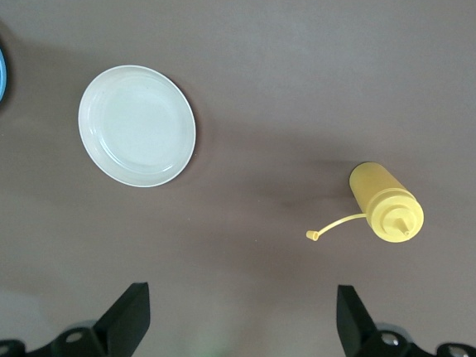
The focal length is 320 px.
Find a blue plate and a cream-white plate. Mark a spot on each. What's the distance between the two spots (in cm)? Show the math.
Blue plate: pixel (2, 84), depth ≈ 52.8 cm
Cream-white plate: pixel (137, 121), depth ≈ 53.9 cm
Offset in the image plane ≈ 22.8 cm
Depth offset = 53.9 - 52.8 = 1.1 cm
Distance = sqrt(offset in the image plane^2 + depth offset^2) = sqrt(22.8^2 + 1.1^2) = 22.8 cm
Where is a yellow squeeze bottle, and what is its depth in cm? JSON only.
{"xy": [392, 212], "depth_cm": 37.3}
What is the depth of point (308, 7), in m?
0.472
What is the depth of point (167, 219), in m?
0.590
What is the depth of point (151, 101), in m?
0.527
